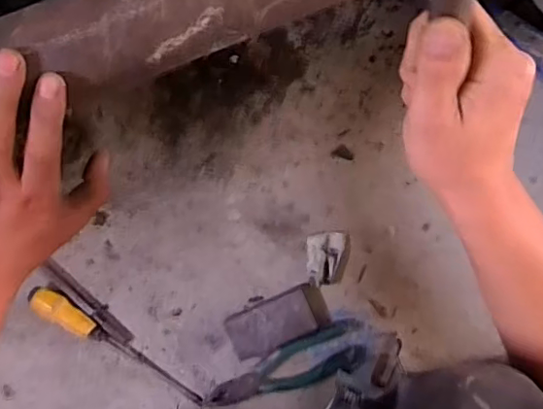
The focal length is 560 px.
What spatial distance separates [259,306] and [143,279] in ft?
0.517

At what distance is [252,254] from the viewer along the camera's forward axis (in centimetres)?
72.2

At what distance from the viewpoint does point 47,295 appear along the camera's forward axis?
28.07 inches

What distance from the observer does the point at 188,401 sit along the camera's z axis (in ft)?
2.390

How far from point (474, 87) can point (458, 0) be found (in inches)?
2.09

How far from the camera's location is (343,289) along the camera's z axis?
704mm

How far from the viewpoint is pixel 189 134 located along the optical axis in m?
0.728

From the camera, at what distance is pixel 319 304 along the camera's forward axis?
0.704 metres

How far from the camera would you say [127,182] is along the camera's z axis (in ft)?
2.430

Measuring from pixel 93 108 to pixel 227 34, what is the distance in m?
0.458

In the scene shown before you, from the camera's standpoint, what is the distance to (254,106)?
0.720 m

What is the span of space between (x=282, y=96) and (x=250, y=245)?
194 millimetres

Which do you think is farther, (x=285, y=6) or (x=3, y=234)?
(x=3, y=234)

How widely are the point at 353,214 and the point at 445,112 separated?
42.4 cm

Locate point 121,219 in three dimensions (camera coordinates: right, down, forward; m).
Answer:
(-0.196, 0.019, 0.739)

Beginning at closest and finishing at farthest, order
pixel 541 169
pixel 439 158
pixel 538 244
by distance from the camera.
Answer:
1. pixel 439 158
2. pixel 538 244
3. pixel 541 169

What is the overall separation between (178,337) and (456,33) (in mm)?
575

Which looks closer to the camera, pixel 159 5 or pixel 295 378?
pixel 159 5

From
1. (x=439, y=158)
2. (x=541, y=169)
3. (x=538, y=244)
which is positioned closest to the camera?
(x=439, y=158)

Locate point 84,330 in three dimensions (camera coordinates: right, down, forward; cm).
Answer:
(-23.8, 16.1, 71.9)

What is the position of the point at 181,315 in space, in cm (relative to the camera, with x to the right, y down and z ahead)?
(-11.6, 14.3, 72.6)

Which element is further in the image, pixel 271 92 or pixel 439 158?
pixel 271 92

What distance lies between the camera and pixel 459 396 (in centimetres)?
30.8
